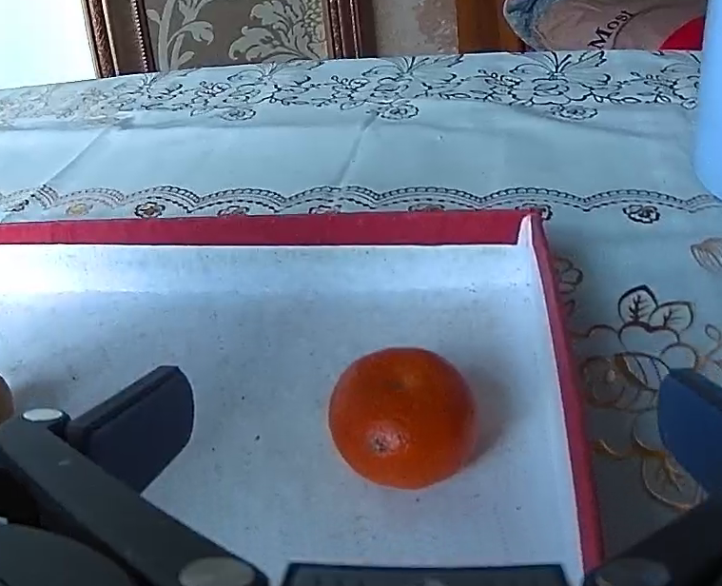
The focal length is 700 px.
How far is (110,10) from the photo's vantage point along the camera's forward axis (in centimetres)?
86.1

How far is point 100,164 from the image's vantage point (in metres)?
0.461

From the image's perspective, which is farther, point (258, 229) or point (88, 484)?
point (258, 229)

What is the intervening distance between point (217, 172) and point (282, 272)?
15.6 cm

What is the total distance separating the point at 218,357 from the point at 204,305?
36 millimetres

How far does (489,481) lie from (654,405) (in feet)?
0.214

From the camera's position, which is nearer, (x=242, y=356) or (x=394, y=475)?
(x=394, y=475)

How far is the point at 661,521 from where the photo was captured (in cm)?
18.6

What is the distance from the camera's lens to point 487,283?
0.286 metres

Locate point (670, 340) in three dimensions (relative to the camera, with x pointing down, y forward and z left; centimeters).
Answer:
(2.0, 25.0, -11.5)

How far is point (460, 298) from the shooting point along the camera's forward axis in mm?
284

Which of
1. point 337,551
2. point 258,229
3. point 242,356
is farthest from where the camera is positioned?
point 258,229

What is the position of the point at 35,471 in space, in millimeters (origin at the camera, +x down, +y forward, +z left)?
(22, 77, 39)

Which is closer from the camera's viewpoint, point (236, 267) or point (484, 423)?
point (484, 423)

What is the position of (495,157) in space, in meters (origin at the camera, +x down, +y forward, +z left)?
(-0.078, 0.398, -0.077)

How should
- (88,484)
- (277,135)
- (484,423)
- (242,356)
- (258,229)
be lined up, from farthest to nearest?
(277,135) → (258,229) → (242,356) → (484,423) → (88,484)

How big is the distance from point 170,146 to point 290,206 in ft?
0.479

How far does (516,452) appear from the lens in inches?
8.46

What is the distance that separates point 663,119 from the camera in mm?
423

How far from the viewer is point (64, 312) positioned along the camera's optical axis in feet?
1.008

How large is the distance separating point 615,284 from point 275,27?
85.8cm

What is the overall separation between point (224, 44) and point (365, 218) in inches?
31.21

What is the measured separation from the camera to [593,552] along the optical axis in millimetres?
148
